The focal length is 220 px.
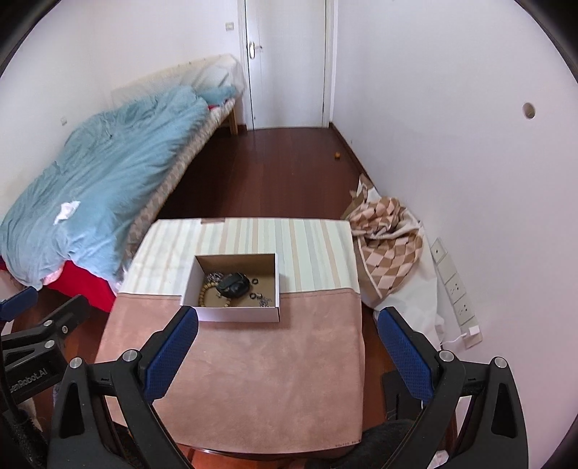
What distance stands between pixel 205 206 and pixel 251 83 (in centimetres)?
154.7

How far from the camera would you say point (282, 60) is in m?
1.697

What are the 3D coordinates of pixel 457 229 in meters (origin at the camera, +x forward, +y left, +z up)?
(0.626, -0.610, 0.057)

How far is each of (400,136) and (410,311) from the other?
2.803ft

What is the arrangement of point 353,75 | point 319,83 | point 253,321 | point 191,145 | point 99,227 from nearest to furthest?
point 253,321
point 99,227
point 191,145
point 353,75
point 319,83

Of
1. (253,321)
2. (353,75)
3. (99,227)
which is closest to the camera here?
(253,321)

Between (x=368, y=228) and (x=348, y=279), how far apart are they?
0.473 meters

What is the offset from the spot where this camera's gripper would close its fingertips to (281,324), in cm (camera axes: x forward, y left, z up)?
(29.0, 1.3, -11.9)

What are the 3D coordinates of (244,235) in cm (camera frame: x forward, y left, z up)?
(57.7, 11.3, 2.6)

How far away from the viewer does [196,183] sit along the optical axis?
1568 mm

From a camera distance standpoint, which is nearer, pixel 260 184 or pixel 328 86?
pixel 260 184

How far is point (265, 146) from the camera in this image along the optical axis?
1.955 meters

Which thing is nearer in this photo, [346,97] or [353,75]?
[353,75]

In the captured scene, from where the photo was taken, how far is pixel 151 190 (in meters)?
0.676

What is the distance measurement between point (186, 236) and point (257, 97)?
2128mm

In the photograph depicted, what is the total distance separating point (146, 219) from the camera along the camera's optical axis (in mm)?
679

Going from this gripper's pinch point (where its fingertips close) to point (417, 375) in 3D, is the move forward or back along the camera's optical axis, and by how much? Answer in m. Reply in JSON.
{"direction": "back", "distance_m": 0.063}

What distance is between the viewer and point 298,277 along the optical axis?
0.490 metres

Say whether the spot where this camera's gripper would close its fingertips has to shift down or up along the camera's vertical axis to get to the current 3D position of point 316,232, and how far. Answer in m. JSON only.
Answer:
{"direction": "up", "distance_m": 0.069}

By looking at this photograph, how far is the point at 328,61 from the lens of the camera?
1698 mm

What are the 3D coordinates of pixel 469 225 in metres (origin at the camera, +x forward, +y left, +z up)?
(0.562, -0.610, 0.067)

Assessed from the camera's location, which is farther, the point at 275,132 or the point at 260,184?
the point at 275,132

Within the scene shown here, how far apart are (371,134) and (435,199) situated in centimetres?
79.1

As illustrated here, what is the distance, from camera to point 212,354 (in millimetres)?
373

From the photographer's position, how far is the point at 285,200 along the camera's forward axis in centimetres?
140.5

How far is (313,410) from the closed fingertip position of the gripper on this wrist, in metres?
0.307

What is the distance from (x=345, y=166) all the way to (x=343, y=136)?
0.470 meters
